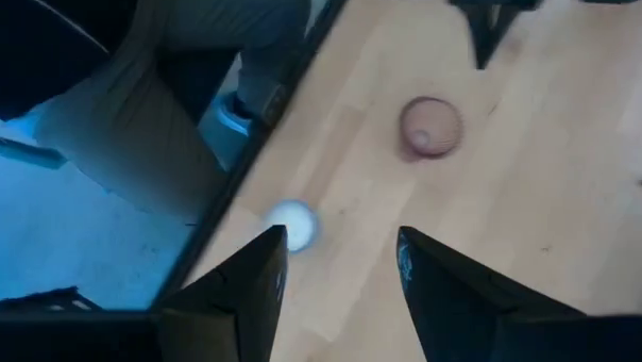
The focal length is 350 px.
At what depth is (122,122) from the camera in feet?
2.04

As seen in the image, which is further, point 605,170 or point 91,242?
point 91,242

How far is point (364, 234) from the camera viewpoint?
42.1 centimetres

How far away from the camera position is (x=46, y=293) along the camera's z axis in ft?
1.78

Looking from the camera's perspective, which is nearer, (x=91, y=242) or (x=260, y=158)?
(x=260, y=158)

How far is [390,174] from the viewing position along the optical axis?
0.43m

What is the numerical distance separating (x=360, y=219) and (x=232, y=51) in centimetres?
54.6

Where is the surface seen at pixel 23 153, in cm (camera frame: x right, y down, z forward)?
(-69.6, -6.3, 78.5)

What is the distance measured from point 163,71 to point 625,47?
0.79 m

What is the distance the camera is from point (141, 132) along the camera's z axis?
0.64 metres

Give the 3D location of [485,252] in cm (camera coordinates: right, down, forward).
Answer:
(19.6, 8.6, 41.4)

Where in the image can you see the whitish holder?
[291,223]

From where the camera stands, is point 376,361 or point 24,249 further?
point 24,249

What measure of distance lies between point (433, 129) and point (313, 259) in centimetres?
20.3

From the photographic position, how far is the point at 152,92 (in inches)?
26.19

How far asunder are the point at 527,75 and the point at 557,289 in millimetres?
265

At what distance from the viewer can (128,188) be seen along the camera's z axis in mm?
656

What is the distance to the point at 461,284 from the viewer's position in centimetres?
7.1
